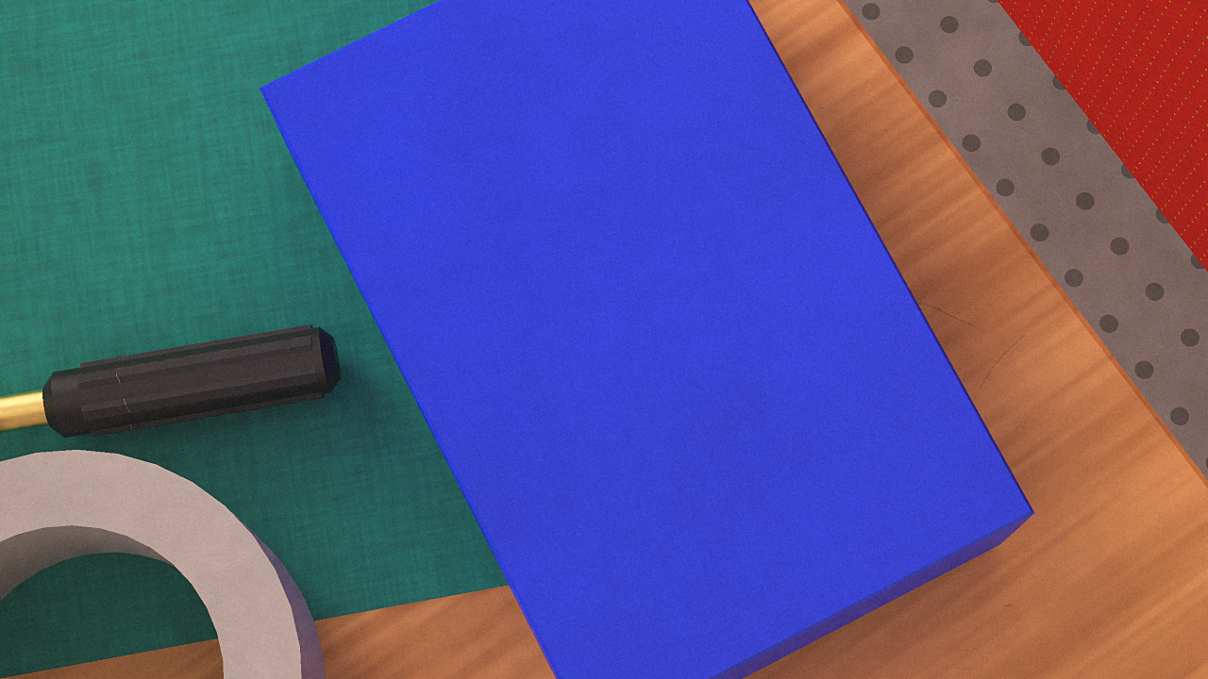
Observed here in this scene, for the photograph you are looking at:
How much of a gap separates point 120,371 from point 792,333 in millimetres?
172

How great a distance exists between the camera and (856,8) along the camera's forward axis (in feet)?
4.88

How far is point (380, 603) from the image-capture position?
0.62 meters

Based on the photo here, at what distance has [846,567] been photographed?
0.56 meters

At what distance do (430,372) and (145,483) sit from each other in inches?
2.89

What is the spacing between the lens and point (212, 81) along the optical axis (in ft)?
2.13

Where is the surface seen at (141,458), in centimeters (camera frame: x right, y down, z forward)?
(-12.0, 3.1, 62.8)

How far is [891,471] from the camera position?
1.865 feet

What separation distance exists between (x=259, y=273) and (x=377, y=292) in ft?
0.23

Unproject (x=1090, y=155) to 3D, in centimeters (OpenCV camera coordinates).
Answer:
(29.5, -11.2, 146.6)

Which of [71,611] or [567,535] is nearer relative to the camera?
[567,535]

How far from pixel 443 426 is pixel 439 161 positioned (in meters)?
0.07

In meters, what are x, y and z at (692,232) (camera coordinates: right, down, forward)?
(0.021, -0.026, 0.581)

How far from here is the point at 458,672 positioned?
2.019 feet

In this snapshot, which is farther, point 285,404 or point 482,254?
point 285,404

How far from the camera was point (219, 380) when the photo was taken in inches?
24.19

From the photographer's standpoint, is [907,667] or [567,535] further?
[907,667]

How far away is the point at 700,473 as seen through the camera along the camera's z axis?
0.57m

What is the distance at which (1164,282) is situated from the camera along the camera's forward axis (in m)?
1.45

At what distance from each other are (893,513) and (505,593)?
0.361ft

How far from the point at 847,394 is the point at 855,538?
34mm
